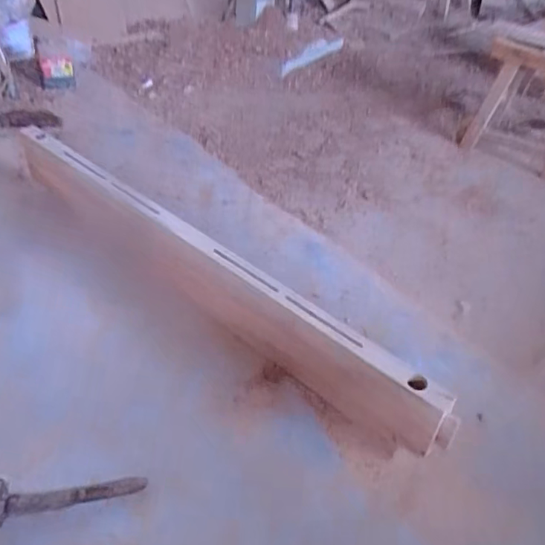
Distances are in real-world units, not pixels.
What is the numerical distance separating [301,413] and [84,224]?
1.022m

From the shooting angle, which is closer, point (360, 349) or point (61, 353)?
point (360, 349)

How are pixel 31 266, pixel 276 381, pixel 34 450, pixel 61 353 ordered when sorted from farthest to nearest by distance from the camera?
pixel 31 266 → pixel 61 353 → pixel 276 381 → pixel 34 450

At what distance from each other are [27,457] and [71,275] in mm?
674

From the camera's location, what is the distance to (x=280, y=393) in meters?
1.423

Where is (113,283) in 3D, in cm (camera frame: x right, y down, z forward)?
(-50.9, 3.6, 177.2)

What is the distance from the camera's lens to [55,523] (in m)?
1.145

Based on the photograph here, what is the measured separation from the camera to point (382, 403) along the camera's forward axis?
1298 millimetres

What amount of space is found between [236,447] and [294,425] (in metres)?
0.151

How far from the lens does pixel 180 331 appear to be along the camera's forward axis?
158.0 cm

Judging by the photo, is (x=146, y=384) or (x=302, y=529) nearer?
(x=302, y=529)

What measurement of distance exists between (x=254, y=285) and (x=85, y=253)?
2.357 ft

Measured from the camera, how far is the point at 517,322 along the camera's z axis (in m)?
1.877

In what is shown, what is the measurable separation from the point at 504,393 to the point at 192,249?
3.035 feet

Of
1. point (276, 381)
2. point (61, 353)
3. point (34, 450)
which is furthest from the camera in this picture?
point (61, 353)

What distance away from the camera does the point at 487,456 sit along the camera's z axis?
1303 millimetres

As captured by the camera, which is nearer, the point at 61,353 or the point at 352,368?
the point at 352,368

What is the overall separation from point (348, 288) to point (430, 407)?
57.9 centimetres

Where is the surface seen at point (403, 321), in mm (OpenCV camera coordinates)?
(389, 146, 1644)

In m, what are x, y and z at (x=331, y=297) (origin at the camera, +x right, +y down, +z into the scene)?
(0.177, 0.076, 1.666)

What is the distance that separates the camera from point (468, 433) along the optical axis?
133.5cm

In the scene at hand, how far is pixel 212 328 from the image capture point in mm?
1568

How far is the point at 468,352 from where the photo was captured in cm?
154.0
